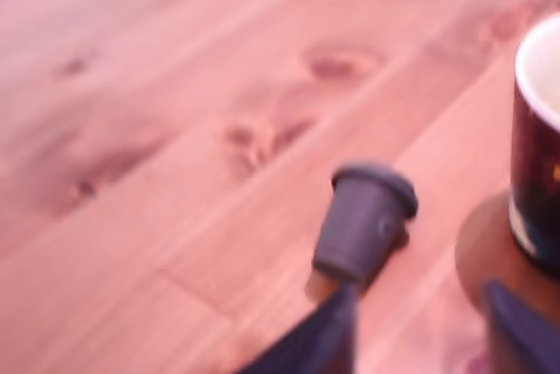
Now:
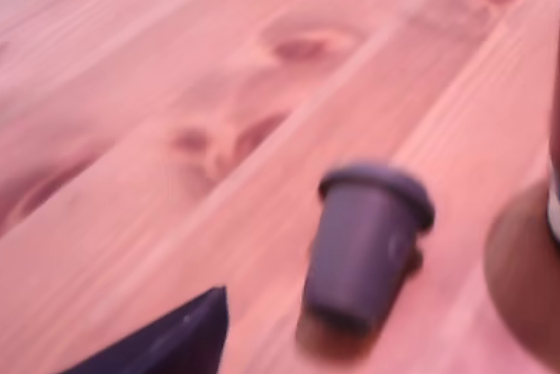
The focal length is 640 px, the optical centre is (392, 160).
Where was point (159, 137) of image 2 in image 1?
[215, 131]
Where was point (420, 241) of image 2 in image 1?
[407, 225]
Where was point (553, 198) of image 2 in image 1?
[511, 201]
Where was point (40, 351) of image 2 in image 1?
[119, 282]
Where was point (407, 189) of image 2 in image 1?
[397, 185]
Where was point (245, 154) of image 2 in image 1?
[280, 149]
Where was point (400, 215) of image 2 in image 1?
[390, 204]
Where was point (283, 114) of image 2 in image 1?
[313, 119]
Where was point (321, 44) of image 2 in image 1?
[350, 64]
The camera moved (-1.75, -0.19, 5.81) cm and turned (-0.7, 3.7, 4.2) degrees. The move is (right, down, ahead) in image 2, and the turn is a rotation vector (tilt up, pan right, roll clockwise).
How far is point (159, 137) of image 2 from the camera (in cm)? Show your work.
Match in image 1: (215, 131)
Lens distortion: small
Without the rotation = (215, 131) rotated by (0.7, -3.7, -4.2) degrees = (168, 137)
Parallax in x = 168 - 159 = 9 px, too small to triangulate
Depth by eye ≈ 24.2 cm
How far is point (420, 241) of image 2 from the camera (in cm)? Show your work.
Match in image 1: (407, 225)
Lens distortion: small
Without the rotation = (407, 225) rotated by (0.7, -3.7, -4.2) degrees = (370, 217)
Parallax in x = 370 - 420 = -50 px
Pixels from centre = 370 - 392 = -22 px
Depth = (focal length · move right - pixels from centre · move ahead) / parallax = (640 · (-1.75) - (-22) · 5.81) / (-50) = (-1120 - (-127.82)) / (-50) = -992.18 / (-50) = 19.8 cm
